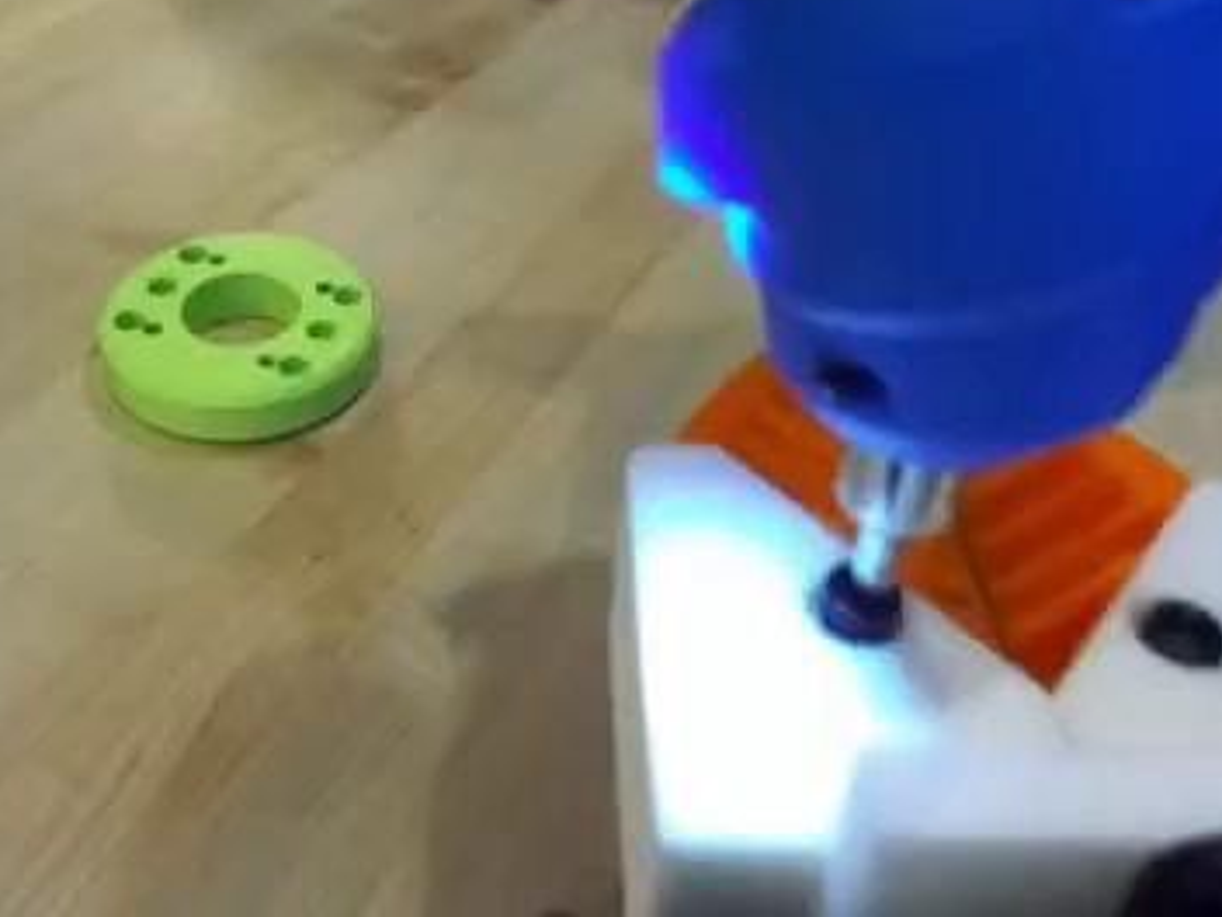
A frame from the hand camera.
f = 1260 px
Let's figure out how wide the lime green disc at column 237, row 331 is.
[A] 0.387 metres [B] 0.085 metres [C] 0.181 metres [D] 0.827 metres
B
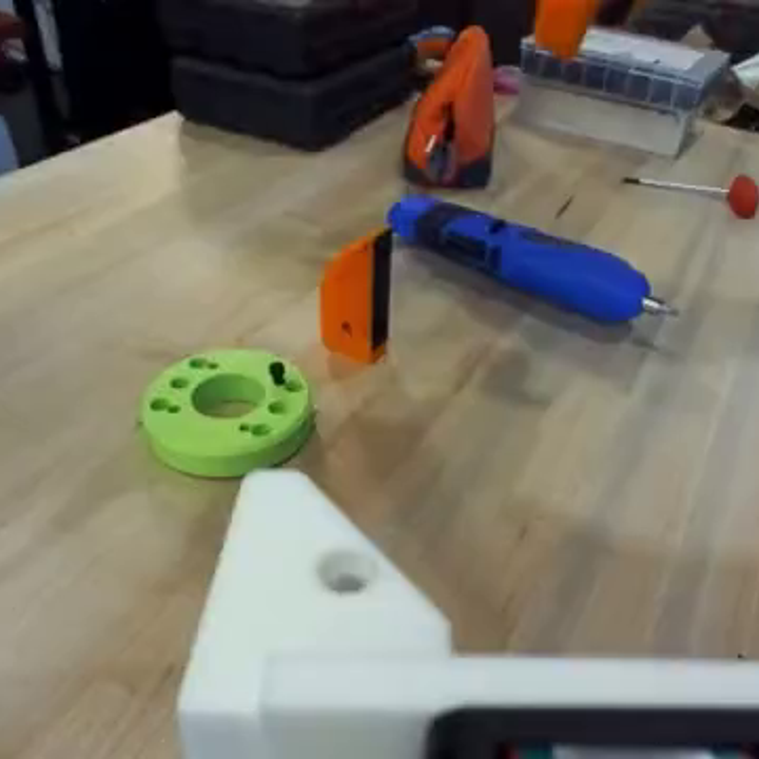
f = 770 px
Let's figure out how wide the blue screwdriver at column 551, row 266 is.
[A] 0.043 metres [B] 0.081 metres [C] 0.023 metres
A
